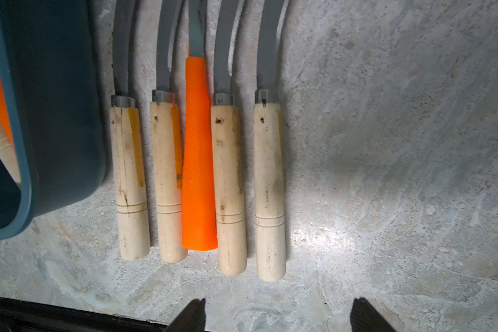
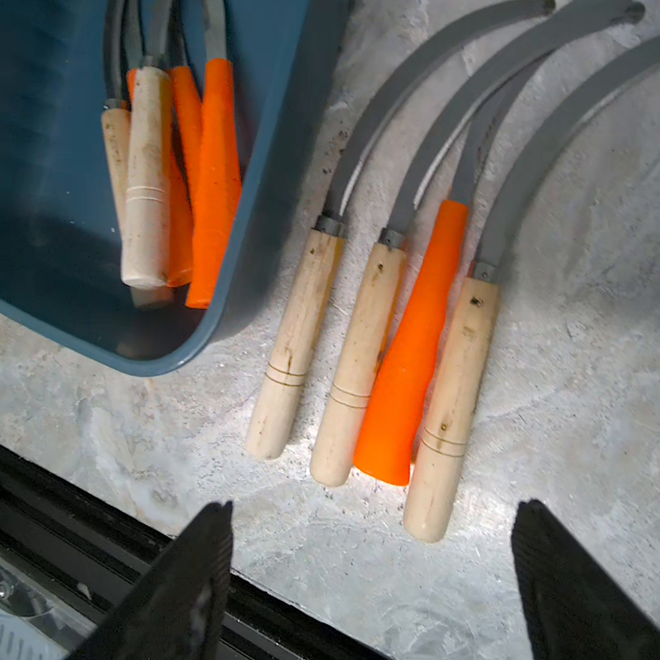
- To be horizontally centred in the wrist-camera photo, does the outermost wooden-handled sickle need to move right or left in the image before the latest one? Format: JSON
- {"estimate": "right"}
